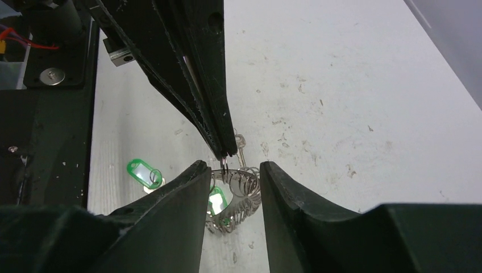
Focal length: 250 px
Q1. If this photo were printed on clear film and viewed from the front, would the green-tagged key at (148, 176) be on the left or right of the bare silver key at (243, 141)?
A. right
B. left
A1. B.

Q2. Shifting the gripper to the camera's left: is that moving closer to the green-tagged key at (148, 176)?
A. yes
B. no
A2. A.

